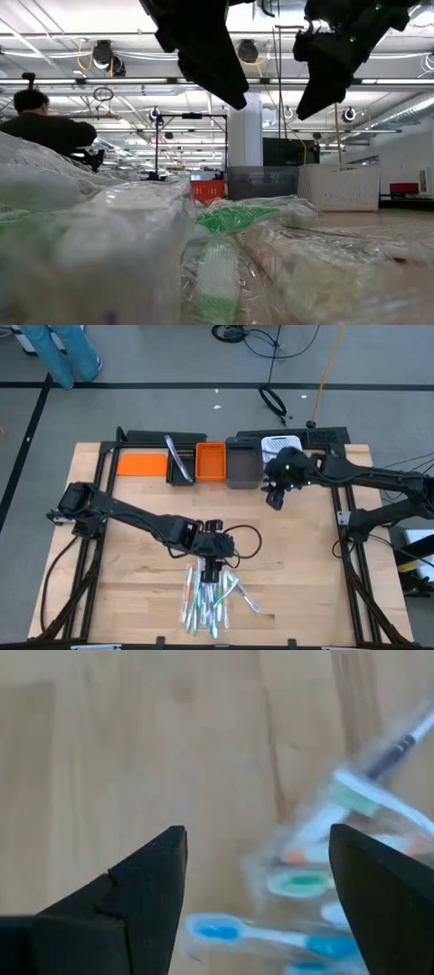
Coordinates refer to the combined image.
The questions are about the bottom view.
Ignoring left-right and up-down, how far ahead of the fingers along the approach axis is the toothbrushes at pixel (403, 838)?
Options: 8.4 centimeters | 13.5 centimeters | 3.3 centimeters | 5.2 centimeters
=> 8.4 centimeters
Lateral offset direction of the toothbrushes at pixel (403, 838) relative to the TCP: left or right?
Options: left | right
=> right
